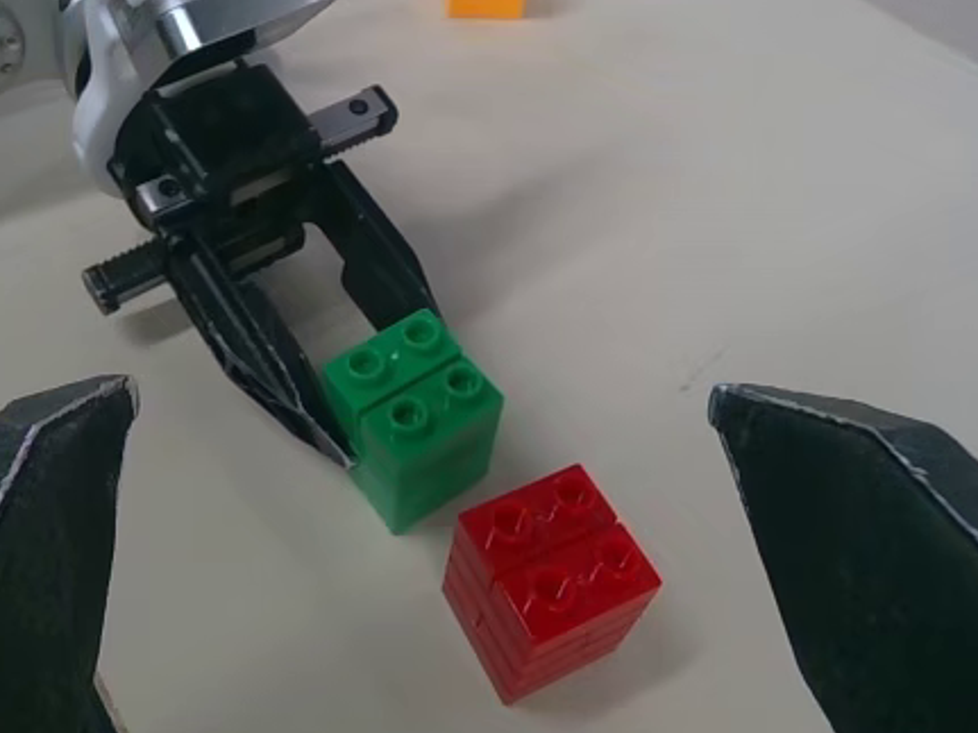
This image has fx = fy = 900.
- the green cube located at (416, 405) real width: 3.5 centimetres.
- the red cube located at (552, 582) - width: 4.3 centimetres.
